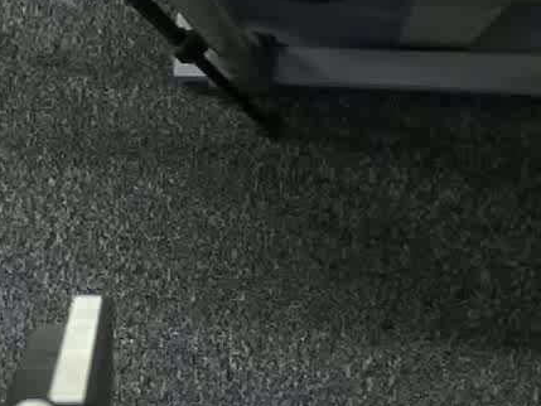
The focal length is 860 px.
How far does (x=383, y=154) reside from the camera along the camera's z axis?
1.123 m

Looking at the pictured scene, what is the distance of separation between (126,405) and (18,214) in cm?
30.2

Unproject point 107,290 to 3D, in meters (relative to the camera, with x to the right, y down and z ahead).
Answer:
(-0.221, 0.118, 1.148)

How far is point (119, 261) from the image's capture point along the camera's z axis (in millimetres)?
1146

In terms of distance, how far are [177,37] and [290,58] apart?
243 millimetres

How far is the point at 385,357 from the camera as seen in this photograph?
1.124 m

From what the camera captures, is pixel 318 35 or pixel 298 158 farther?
pixel 298 158

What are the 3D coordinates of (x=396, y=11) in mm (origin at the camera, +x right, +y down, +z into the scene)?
(120, -187, 918)

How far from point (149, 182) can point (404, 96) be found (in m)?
0.336

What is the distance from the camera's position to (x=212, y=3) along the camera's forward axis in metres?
0.717

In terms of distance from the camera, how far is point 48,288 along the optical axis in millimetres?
1152

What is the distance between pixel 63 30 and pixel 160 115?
174 mm

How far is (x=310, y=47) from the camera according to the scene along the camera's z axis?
1083 mm

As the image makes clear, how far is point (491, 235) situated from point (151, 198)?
1.399ft

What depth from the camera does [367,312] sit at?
1.125m

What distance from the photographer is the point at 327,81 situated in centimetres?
108.8

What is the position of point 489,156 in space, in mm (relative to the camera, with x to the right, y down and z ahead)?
(260, -52, 1115)

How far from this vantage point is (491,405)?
1116 mm

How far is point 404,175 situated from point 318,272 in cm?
15.9
